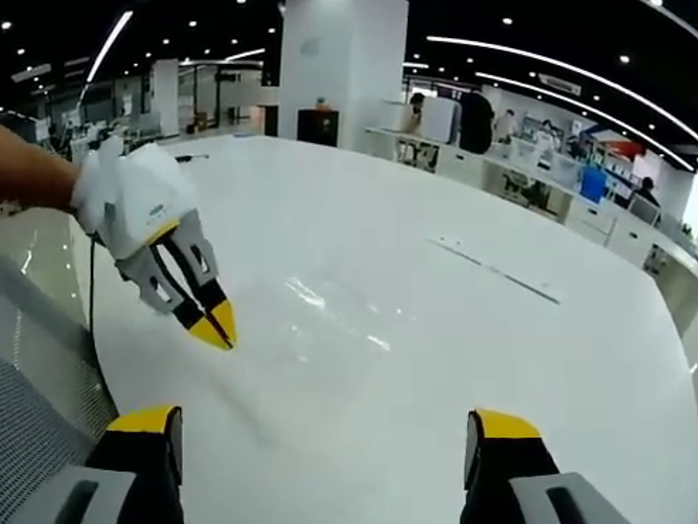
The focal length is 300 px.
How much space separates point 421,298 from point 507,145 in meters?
2.416

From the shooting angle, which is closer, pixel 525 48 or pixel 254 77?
pixel 525 48

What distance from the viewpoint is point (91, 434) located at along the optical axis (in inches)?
6.38

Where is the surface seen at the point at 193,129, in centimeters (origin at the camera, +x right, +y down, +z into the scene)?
(-307.3, -271.3, 504.8)

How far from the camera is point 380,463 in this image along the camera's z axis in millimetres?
211

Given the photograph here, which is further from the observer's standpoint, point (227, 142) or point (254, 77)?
point (254, 77)

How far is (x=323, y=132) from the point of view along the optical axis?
100.27 inches

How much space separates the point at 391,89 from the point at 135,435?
10.836ft

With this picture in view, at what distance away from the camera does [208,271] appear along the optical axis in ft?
0.808

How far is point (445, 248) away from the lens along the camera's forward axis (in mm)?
580

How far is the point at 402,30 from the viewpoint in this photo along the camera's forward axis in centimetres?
248.7

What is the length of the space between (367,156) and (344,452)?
1.282 m

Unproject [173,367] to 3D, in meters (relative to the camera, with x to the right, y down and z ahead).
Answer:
(-0.181, 0.111, 0.261)

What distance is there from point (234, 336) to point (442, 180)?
101.3cm

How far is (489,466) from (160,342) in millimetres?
339

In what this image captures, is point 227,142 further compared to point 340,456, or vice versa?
point 227,142

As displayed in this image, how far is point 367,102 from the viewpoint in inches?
102.58

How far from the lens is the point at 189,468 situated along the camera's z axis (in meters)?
0.175

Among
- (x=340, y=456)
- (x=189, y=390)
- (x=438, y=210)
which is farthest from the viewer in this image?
(x=438, y=210)

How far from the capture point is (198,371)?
0.870 ft

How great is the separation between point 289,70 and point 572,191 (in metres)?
2.894

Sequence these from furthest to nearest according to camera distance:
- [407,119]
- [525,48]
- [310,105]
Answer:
[525,48] > [310,105] > [407,119]

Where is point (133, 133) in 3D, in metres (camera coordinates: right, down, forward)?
(-3.780, -2.357, 4.003)
